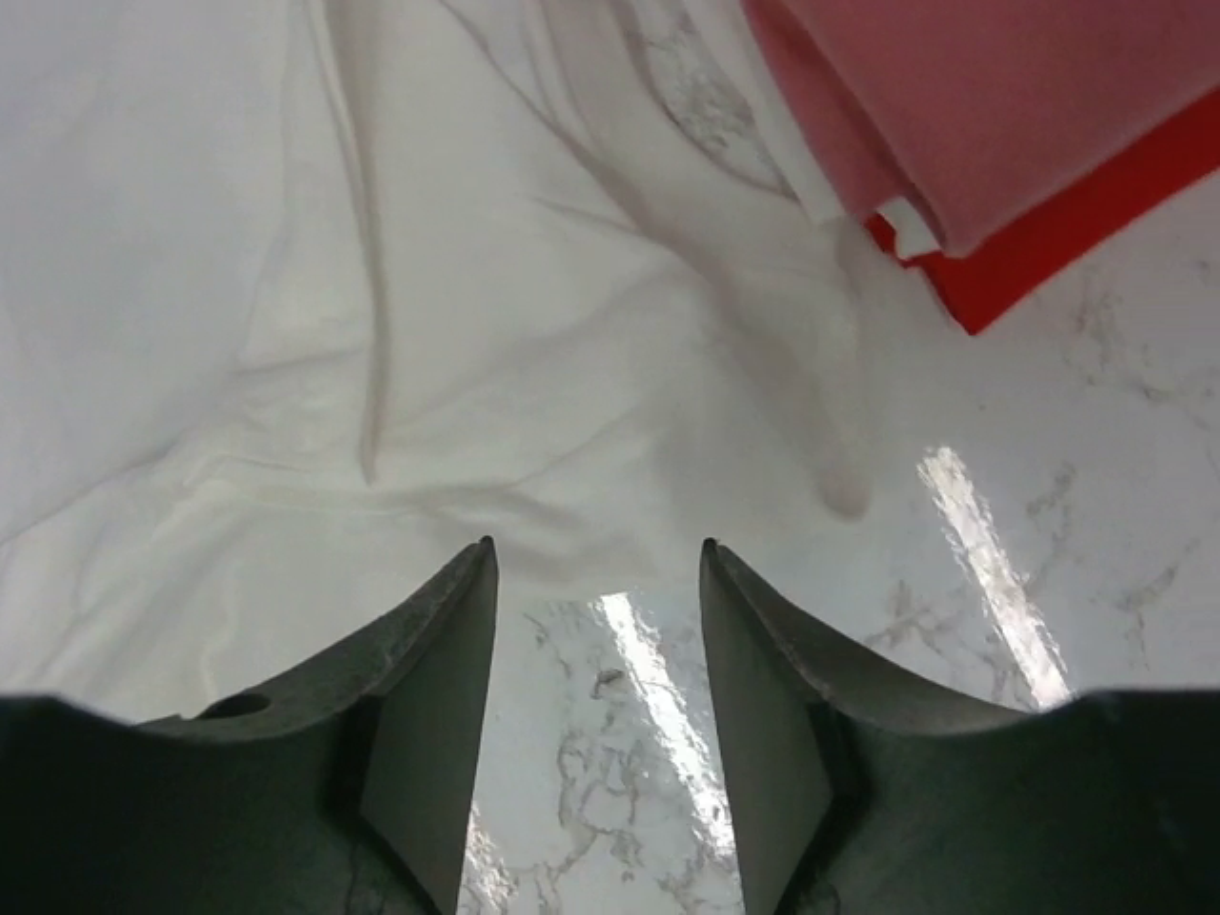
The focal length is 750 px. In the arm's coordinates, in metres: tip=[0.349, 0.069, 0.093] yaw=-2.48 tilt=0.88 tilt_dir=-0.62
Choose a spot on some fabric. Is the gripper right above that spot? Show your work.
Fabric: at (963, 109)
Going straight down, the gripper lands at: (684, 519)
Offset right in the picture: about 0.066 m
Offset up in the picture: about 0.080 m
Picture right, in the arm's axes = (cos(yaw), sin(yaw)) = (cos(-2.48), sin(-2.48)) = (-0.789, -0.614)
Picture up, in the arm's axes = (-sin(yaw), cos(yaw)) = (0.614, -0.789)
Move = offset right * picture right + offset up * picture up = 0.066 * (-0.789, -0.614) + 0.080 * (0.614, -0.789) = (-0.003, -0.104) m
New position = tip + move = (0.349, 0.069) + (-0.003, -0.104) = (0.346, -0.035) m
Length of the move = sqrt((-0.003)^2 + (-0.104)^2) = 0.104 m
Lined up (within 0.02 m)? 0.104 >= 0.02, so no
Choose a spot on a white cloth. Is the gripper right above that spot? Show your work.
White cloth: at (447, 313)
Going straight down, the gripper lands at: (684, 519)
Offset right in the picture: about -0.079 m
Offset up in the picture: about 0.066 m
Picture right, in the arm's axes = (cos(yaw), sin(yaw)) = (cos(-2.48), sin(-2.48)) = (-0.789, -0.614)
Picture up, in the arm's axes = (-sin(yaw), cos(yaw)) = (0.614, -0.789)
Move = offset right * picture right + offset up * picture up = -0.079 * (-0.789, -0.614) + 0.066 * (0.614, -0.789) = (0.103, -0.004) m
New position = tip + move = (0.349, 0.069) + (0.103, -0.004) = (0.452, 0.065) m
Length of the move = sqrt(0.103^2 + (-0.004)^2) = 0.103 m
Lined up (within 0.02 m)? 0.103 >= 0.02, so no
